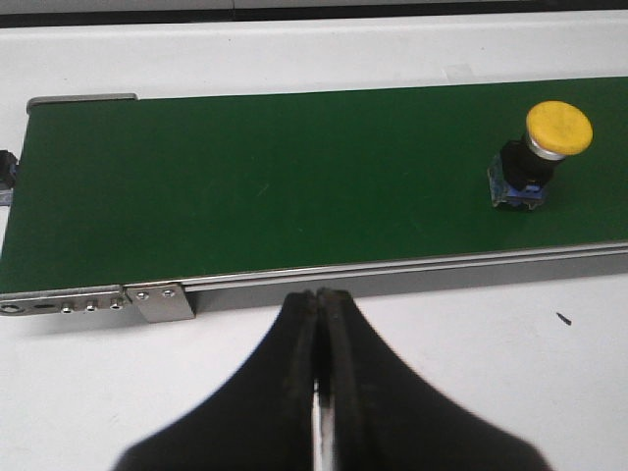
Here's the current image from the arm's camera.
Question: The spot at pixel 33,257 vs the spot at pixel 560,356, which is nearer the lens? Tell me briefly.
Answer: Closer: the spot at pixel 33,257

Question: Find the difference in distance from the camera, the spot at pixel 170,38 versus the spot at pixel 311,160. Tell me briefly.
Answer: Depth difference is 14.1 centimetres.

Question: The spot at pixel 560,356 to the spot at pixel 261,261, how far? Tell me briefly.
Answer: My estimate is 23.9 centimetres.

